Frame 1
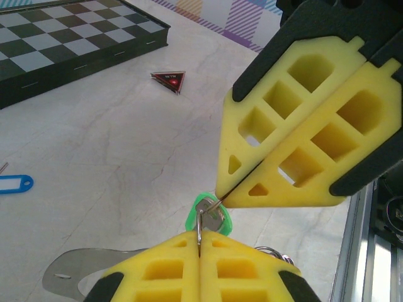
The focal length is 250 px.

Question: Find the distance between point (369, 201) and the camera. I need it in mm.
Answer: roughly 365 millimeters

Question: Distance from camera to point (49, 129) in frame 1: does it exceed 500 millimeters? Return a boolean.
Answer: false

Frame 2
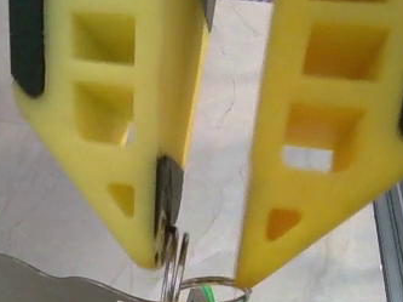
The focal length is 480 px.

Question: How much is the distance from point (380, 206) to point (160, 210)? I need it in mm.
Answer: roughly 318 millimeters

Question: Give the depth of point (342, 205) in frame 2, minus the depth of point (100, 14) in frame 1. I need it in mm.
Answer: -410 millimeters

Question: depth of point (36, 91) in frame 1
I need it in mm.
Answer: roughly 352 millimeters

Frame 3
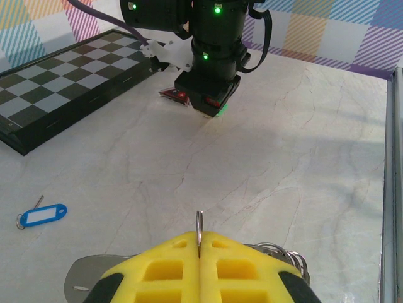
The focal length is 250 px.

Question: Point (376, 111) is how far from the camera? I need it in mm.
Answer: roughly 443 millimeters

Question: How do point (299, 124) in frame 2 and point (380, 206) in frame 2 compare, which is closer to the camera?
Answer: point (299, 124) in frame 2

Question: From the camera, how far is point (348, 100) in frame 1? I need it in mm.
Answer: roughly 72 millimeters

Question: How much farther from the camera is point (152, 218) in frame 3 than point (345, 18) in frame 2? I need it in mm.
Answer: 220 millimeters

